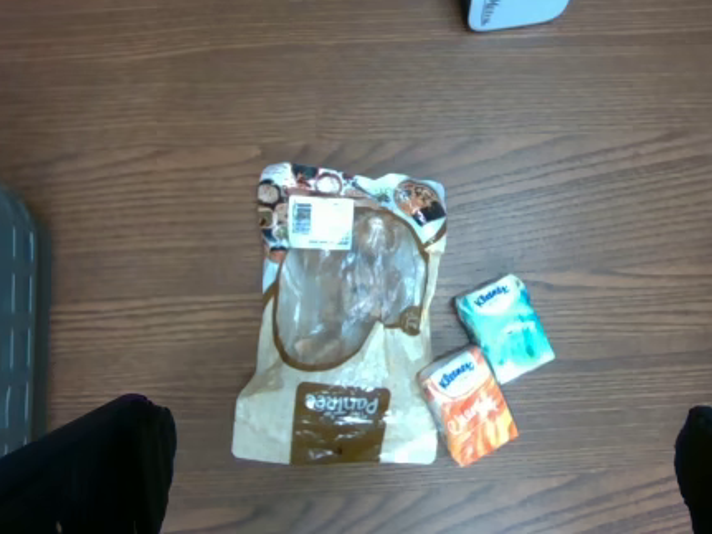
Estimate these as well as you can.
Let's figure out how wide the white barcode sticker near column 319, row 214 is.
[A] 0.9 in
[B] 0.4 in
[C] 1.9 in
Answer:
[C]
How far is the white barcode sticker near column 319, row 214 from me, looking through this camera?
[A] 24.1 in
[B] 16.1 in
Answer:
[B]
